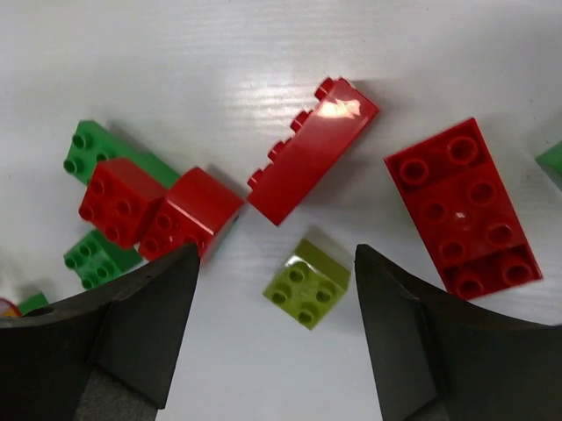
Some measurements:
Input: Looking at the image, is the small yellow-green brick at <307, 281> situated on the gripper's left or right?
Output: right
